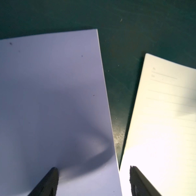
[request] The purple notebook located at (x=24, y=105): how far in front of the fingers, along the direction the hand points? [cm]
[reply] Looks like 2.2 cm.
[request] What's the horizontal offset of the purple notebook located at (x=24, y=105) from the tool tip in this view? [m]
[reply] Should be 0.060 m to the left.
